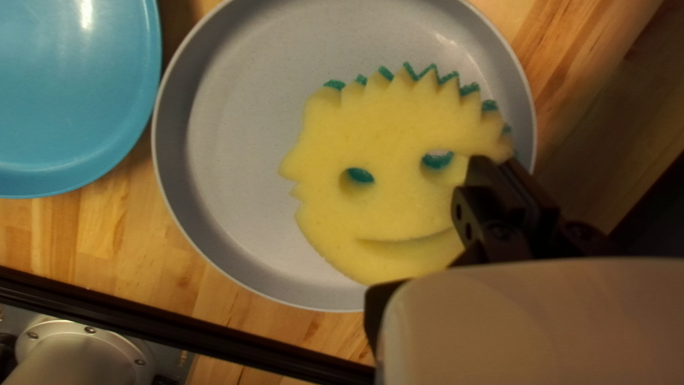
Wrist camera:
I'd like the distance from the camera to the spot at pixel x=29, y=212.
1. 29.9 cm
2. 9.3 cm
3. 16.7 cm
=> 1. 29.9 cm
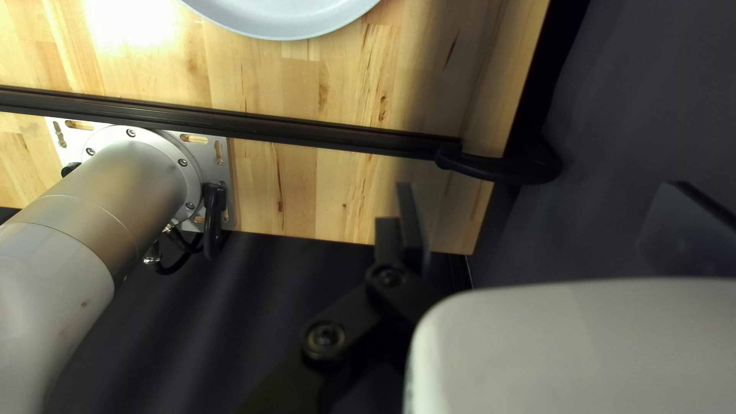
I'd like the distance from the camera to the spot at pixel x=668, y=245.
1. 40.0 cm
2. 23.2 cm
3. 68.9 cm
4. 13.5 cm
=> 4. 13.5 cm
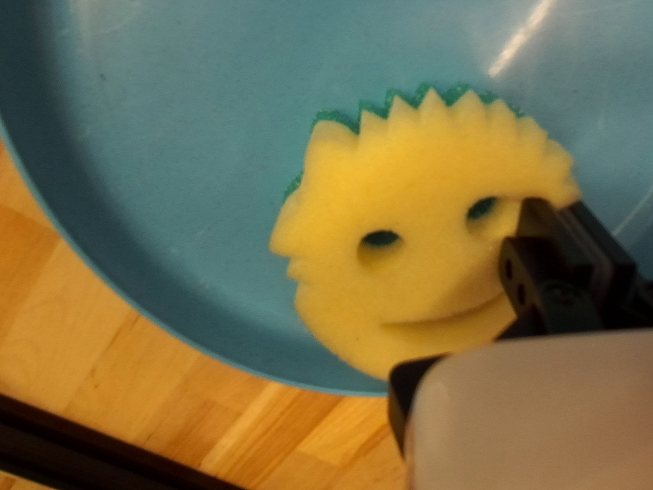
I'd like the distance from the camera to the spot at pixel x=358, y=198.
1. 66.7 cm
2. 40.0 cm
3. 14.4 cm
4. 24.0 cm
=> 3. 14.4 cm
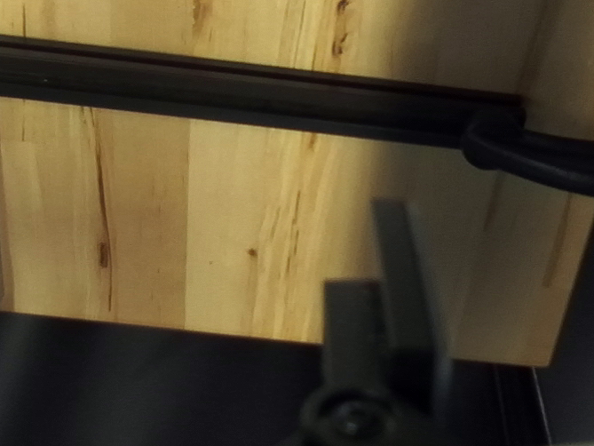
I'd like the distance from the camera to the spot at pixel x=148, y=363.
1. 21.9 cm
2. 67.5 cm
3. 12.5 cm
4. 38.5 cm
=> 2. 67.5 cm
